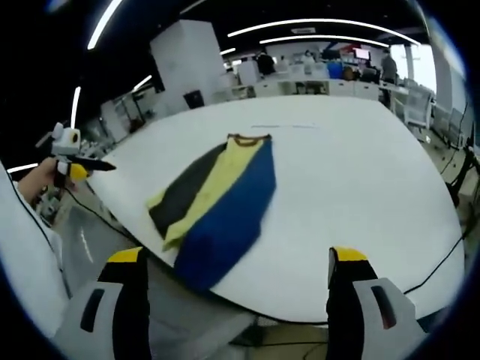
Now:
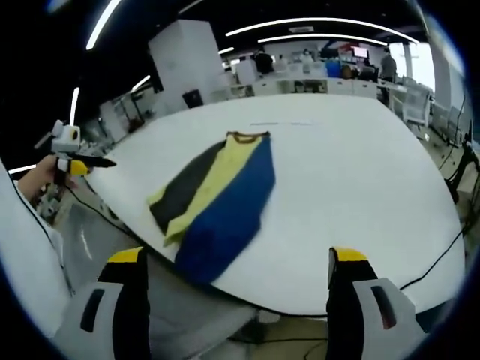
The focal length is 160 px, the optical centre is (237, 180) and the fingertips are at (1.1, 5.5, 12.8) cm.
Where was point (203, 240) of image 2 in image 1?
[202, 246]
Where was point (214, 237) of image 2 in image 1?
[213, 243]
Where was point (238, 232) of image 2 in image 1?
[237, 237]
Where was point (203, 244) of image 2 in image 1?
[202, 250]
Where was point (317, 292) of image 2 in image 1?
[317, 297]
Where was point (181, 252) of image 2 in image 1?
[180, 258]
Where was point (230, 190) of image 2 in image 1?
[230, 194]
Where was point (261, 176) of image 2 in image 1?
[262, 180]
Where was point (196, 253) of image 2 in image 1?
[195, 259]
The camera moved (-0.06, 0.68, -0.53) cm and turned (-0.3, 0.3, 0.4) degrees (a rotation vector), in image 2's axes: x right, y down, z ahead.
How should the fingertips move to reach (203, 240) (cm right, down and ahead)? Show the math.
In image 1: (202, 246)
Lens distortion: small
Without the rotation = (202, 246) rotated by (0.3, -0.3, -0.4) degrees = (202, 245)
Parallax in y = 245 − 240 = 5 px, too small to triangulate
Depth ≈ 23.8 cm
Right of the camera ≈ -5.4 cm
Down from the camera ≈ 9.5 cm
Offset = (right, down, depth) − fingertips = (-5.4, 9.5, 23.8) − (1.1, 5.5, 12.8) = (-6.5, 4.0, 11.0) cm
Is that point where the fingertips would close? no
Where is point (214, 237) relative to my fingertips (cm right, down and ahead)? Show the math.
In image 1: (213, 243)
Lens distortion: small
Without the rotation = (213, 243) rotated by (0.3, -0.3, -0.4) degrees = (213, 242)
Parallax in y = 242 − 237 = 5 px, too small to triangulate
Depth ≈ 24.0 cm
Right of the camera ≈ -3.6 cm
Down from the camera ≈ 9.0 cm
Offset = (right, down, depth) − fingertips = (-3.6, 9.0, 24.0) − (1.1, 5.5, 12.8) = (-4.7, 3.5, 11.2) cm
Is that point where the fingertips would close? no
